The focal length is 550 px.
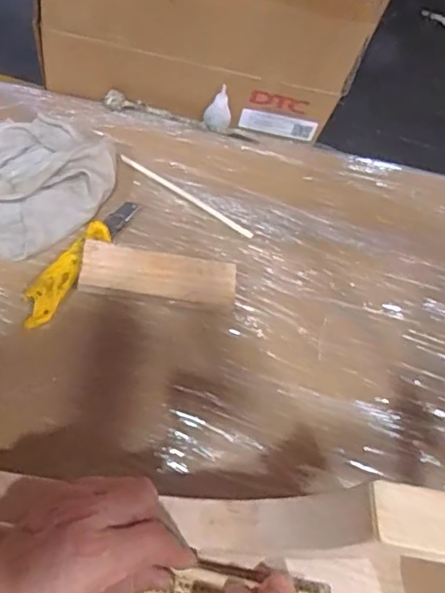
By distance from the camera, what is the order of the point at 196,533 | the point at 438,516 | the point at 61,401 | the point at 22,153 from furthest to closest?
the point at 22,153, the point at 61,401, the point at 196,533, the point at 438,516

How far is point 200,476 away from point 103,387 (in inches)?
4.71

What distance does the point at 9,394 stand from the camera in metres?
0.53

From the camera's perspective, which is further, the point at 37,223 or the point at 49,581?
the point at 37,223

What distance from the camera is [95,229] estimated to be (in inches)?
23.62

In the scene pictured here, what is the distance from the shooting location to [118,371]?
55.2 centimetres

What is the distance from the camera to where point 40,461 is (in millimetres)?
511

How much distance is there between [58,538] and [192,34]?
526mm

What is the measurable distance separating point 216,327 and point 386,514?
28.8 centimetres

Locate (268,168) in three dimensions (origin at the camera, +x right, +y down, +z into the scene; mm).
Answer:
(58, -166, 699)

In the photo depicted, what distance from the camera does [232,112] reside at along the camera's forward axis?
0.70m

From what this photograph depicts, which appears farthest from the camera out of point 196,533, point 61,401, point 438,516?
point 61,401

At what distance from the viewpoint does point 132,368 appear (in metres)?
0.56

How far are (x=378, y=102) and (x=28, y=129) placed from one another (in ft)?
6.24

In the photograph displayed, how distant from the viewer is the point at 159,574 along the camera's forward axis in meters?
0.40

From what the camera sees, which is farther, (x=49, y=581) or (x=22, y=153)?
(x=22, y=153)

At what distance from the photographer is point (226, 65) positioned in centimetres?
63.6

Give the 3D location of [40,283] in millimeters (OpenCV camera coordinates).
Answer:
(-189, -14, 554)

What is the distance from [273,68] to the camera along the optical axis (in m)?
0.63

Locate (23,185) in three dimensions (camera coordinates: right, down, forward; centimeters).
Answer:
(-22.2, -12.3, 57.9)

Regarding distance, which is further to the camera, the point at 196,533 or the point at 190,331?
the point at 190,331

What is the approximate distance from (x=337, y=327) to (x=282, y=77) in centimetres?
29.8

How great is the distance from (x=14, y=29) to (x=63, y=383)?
1.95m
